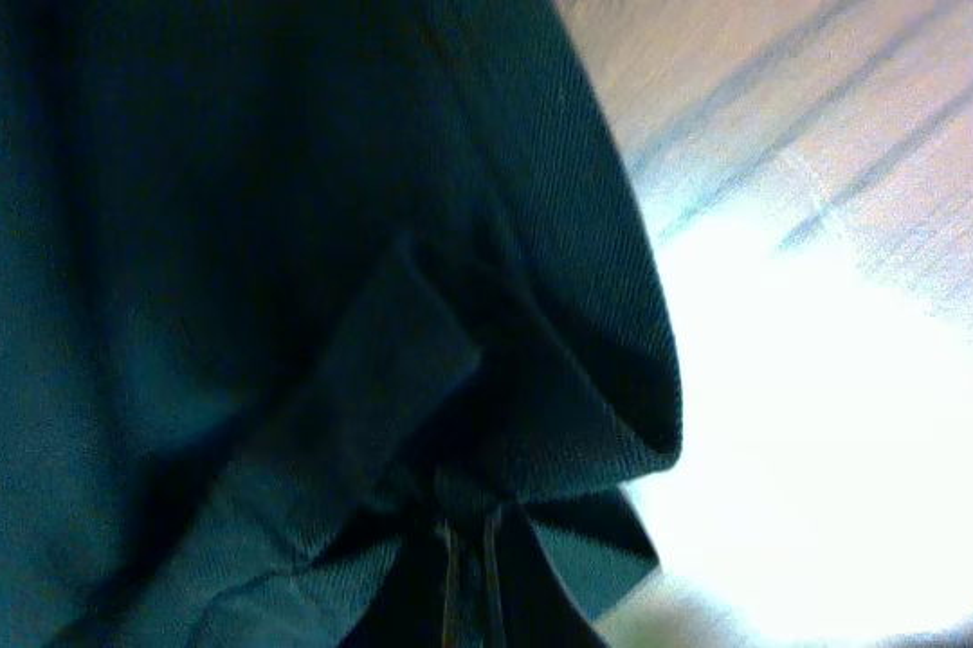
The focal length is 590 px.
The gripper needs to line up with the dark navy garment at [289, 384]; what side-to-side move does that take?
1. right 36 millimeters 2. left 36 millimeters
2
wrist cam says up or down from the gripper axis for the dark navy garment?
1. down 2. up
2
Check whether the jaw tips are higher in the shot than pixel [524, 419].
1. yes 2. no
2
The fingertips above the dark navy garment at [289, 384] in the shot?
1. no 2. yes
1
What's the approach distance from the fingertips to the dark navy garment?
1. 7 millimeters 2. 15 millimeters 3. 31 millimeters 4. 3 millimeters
3
